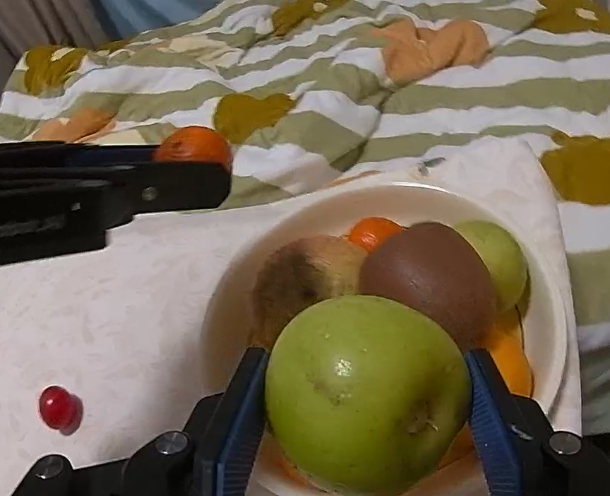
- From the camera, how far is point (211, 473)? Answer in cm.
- Approximately 7.3 centimeters.
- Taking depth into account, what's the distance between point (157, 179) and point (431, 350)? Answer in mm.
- Approximately 106 millimeters.
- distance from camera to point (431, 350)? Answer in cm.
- Approximately 9.3 centimeters.
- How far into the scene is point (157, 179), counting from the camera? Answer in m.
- Approximately 0.145 meters.
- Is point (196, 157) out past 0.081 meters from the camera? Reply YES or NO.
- YES.
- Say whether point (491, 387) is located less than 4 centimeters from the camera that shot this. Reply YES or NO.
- NO.
